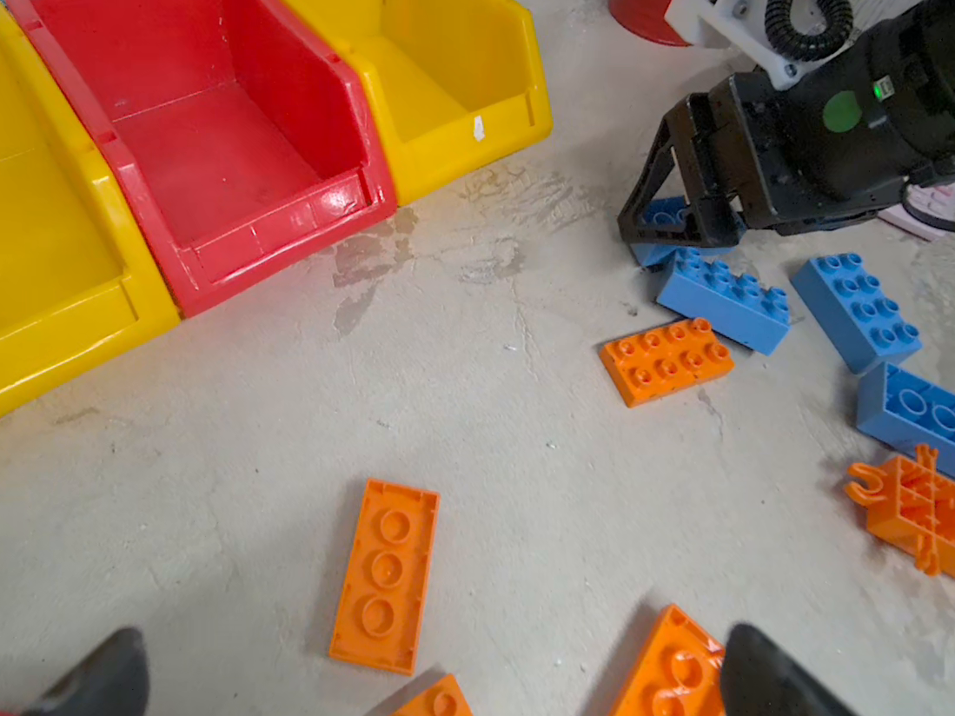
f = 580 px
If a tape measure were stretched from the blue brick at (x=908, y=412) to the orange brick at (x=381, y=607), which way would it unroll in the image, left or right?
left
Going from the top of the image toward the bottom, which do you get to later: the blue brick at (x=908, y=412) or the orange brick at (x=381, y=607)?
the orange brick
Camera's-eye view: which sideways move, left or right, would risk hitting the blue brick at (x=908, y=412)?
right
